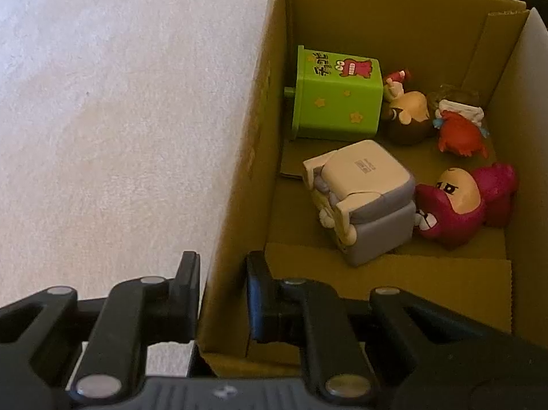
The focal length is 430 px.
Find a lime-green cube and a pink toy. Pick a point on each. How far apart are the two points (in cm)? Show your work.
Lime-green cube: pixel (336, 93), depth ≈ 21.5 cm
Pink toy: pixel (463, 202), depth ≈ 18.7 cm
Offset across the image ≈ 8.2 cm
Depth offset = 21.5 − 18.7 = 2.8 cm
Distance = √(offset across the image² + depth offset²) = √(8.2² + 2.8²) = 8.7 cm
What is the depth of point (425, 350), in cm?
6.4
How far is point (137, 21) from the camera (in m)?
0.369
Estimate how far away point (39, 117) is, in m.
0.321
